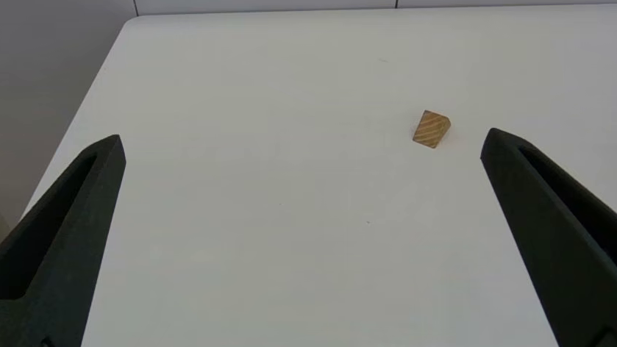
1. Depth-wise, which is further back, the spot at pixel (x=299, y=161) or the spot at pixel (x=116, y=304)?
The spot at pixel (x=299, y=161)
2. How far from the camera would you say the spot at pixel (x=563, y=145) is?
50.0 centimetres
3. What is the distance between the camera and the spot at pixel (x=412, y=249)?
39.8 centimetres
4. Need depth of the spot at pixel (x=72, y=210) from the camera.
8.8 centimetres
5. What's the distance from my viewpoint to the spot at pixel (x=337, y=295)?
36.4 centimetres
6. Could you estimate how far the spot at pixel (x=424, y=269) is from the camera?
38.4 centimetres
7. Give an estimate of the distance between the spot at pixel (x=412, y=249) and the spot at pixel (x=424, y=269).
2.0 centimetres
